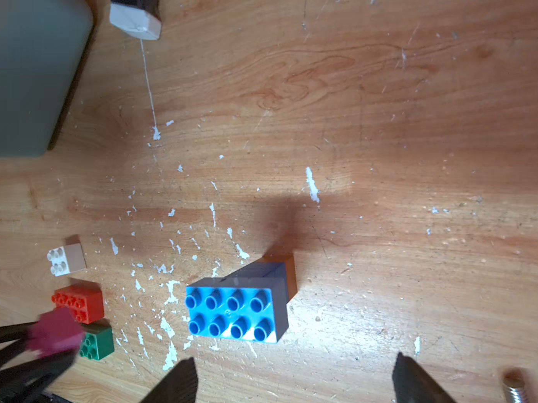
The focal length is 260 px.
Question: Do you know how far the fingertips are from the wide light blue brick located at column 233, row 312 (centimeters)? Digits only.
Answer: 7.6

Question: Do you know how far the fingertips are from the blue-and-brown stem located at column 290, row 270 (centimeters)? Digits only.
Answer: 12.3

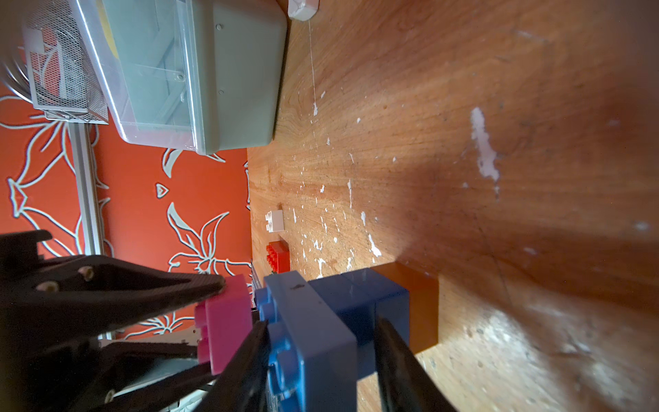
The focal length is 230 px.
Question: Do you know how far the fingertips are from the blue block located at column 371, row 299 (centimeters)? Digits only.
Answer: 2.4

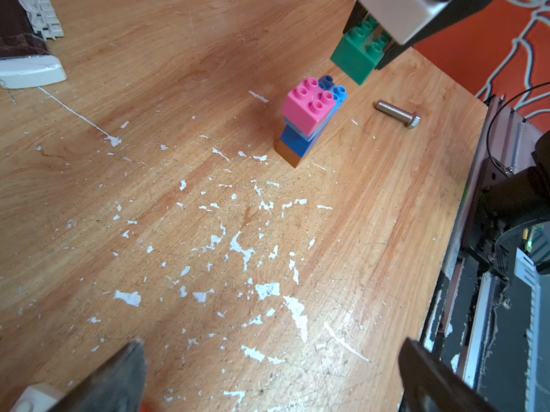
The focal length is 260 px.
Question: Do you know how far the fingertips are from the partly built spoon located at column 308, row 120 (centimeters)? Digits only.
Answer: 17.4

